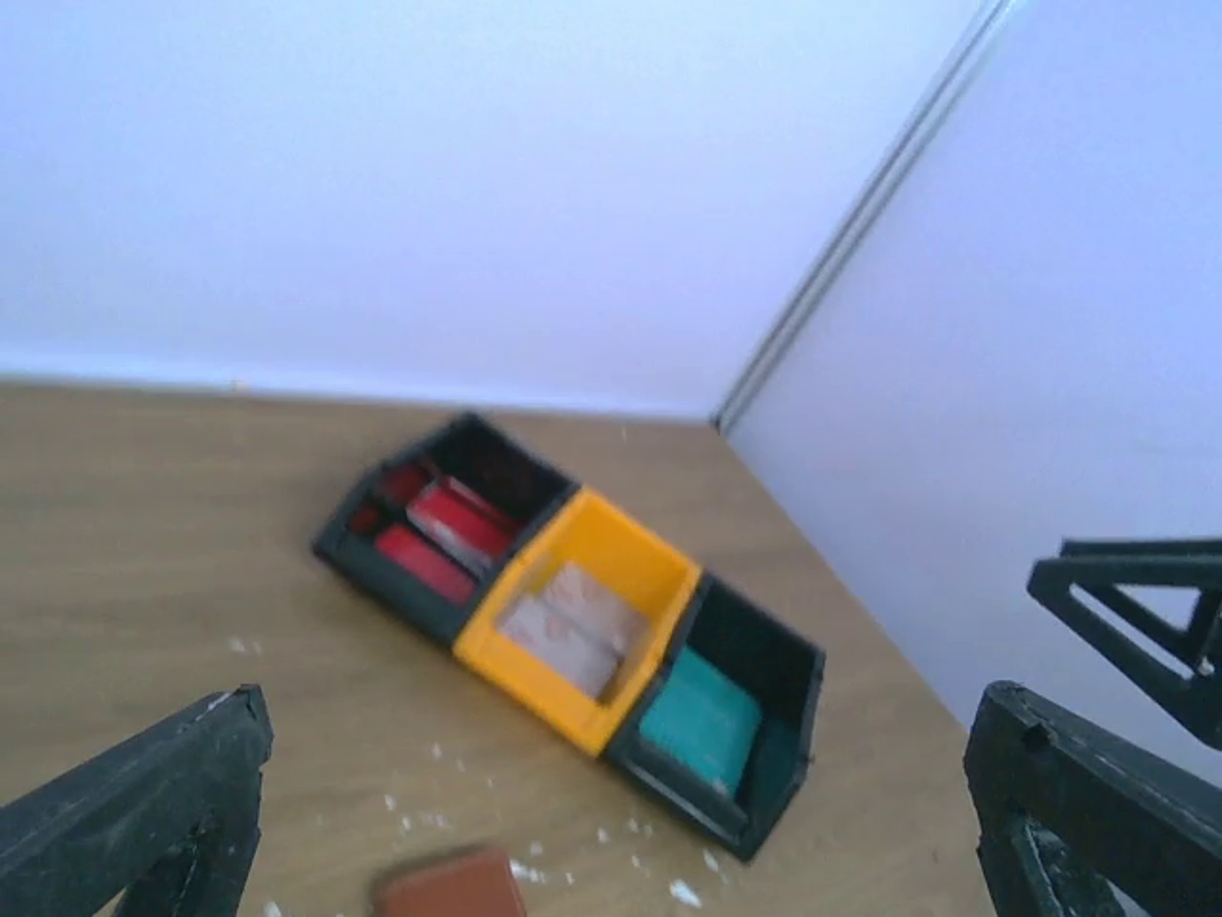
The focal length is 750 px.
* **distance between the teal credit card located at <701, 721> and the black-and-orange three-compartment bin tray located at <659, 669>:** 0.10 meters.
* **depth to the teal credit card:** 0.58 meters.
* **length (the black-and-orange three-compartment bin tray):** 0.36 meters.
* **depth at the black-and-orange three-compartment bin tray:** 0.51 meters.
